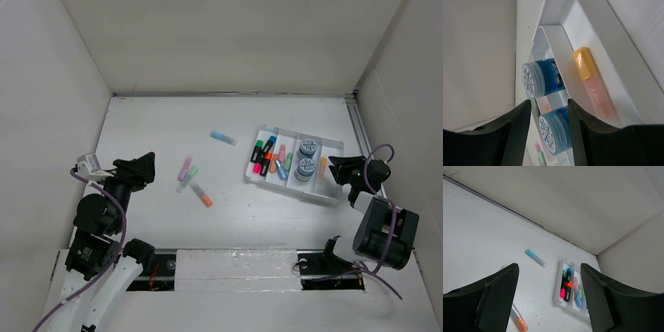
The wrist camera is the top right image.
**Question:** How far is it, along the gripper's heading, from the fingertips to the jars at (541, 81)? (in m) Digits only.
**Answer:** 0.059

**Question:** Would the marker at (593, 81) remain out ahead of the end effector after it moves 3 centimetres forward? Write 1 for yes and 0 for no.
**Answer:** 1

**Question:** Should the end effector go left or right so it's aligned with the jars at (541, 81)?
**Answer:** left

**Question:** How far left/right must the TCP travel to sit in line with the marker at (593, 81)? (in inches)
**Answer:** right by 2.4

